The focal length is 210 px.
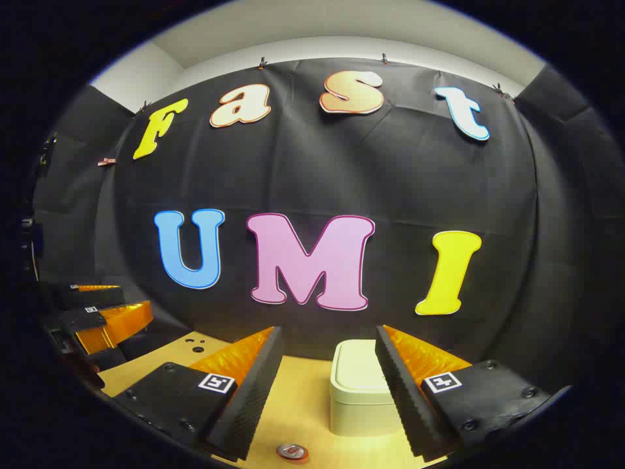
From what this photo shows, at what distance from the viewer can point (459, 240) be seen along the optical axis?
1.539 feet

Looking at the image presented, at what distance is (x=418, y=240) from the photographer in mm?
494

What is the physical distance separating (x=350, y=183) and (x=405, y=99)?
0.36 meters

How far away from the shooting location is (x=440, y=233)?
0.48 metres

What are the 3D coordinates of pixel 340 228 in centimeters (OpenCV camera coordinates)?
(7.1, -1.8, 52.3)

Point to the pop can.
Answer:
(292, 451)

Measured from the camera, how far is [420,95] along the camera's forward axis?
17.30 inches

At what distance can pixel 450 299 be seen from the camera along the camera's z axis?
0.50 meters

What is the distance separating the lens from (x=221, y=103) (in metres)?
0.55

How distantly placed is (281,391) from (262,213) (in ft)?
1.99

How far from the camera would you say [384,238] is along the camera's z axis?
0.51 meters

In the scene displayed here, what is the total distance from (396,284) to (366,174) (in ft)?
1.12

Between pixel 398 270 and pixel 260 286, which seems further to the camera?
pixel 260 286

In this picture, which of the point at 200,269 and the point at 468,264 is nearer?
the point at 468,264

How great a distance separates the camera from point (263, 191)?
54.6 cm

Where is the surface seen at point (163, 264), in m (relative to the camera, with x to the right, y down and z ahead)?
(-0.552, 0.118, 0.623)

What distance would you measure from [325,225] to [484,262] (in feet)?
1.62

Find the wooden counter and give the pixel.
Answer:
(303, 407)

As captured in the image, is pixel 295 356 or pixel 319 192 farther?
pixel 295 356
